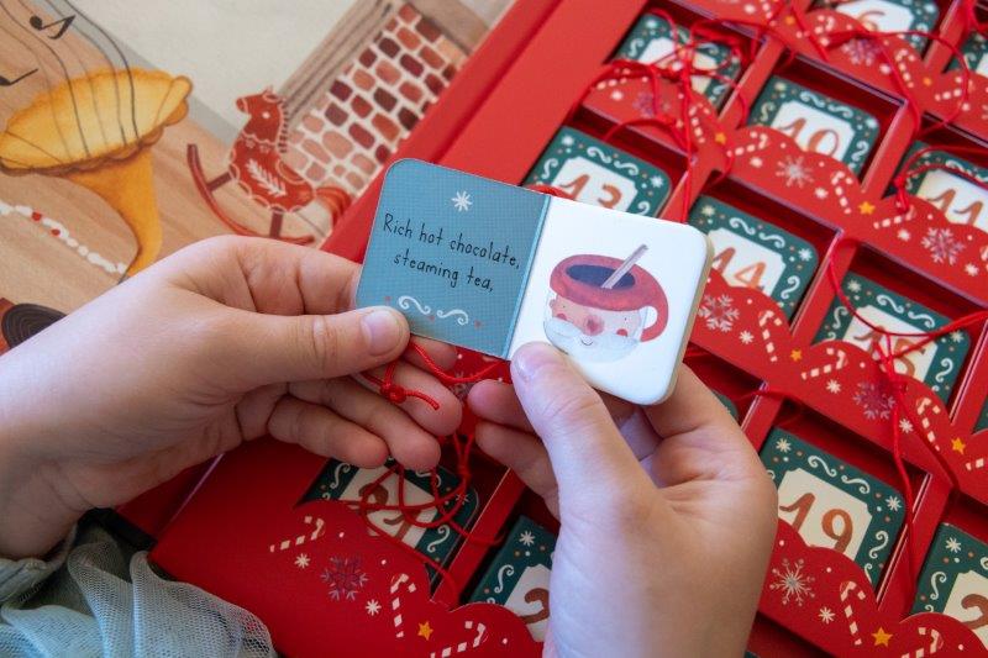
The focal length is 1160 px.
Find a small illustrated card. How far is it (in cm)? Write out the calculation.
Position in the image: (535, 277)
Opposite edges: (372, 230), (690, 321)
Size in the image = sqrt((690 - 372)^2 + (321 - 230)^2) = 331 px
True size: about 9.0 cm
Distance = focal length * true size / size in the image = 1160 * 9.0 / 331 = 31.5 cm
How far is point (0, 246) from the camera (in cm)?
37.0
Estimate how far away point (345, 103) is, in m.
0.418
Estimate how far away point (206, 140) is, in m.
0.402
